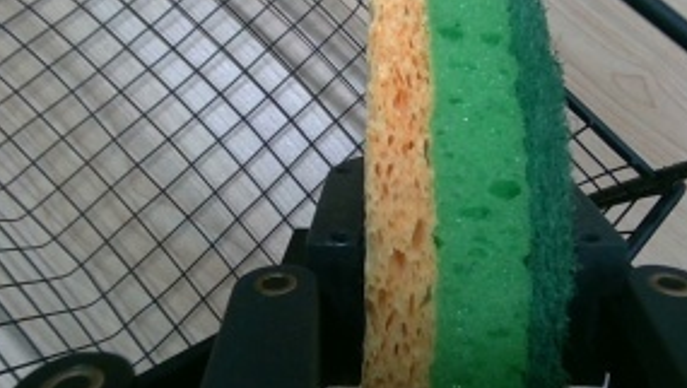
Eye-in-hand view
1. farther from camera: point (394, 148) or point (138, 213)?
Point (138, 213).
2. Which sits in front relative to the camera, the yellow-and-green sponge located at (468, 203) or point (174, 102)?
The yellow-and-green sponge located at (468, 203).
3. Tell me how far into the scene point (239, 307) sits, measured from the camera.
0.070 meters.
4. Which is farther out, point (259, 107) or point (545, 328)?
Point (259, 107).
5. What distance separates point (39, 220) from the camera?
0.199 meters.
